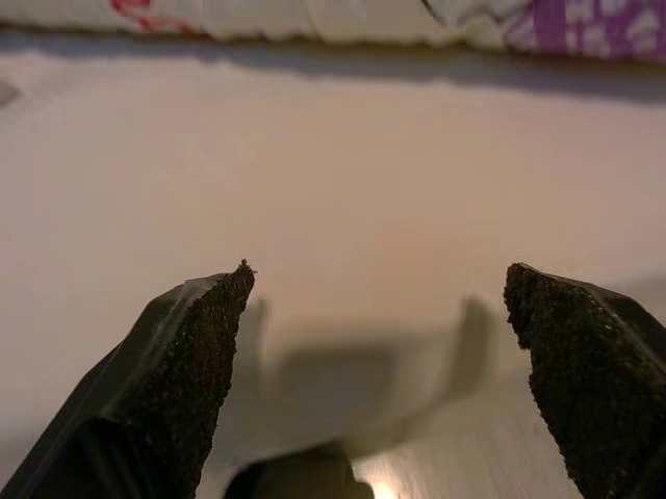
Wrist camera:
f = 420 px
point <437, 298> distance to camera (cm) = 13.8
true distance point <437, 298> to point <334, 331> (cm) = 3.5
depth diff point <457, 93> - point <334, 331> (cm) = 2.9
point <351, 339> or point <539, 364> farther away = point <351, 339>
